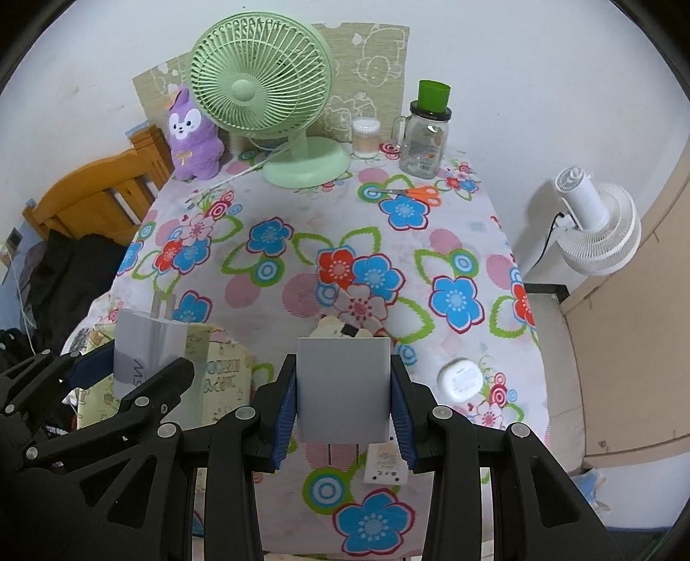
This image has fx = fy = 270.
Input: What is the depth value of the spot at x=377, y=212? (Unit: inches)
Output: 16.1 in
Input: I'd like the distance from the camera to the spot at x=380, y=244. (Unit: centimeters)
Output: 37.7 cm
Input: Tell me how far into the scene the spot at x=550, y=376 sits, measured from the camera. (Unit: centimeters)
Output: 93.3 cm
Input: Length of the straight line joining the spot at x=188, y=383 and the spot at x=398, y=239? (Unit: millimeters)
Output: 333 mm
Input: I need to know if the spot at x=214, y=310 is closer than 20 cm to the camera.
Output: no
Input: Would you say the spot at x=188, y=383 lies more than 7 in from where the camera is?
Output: no
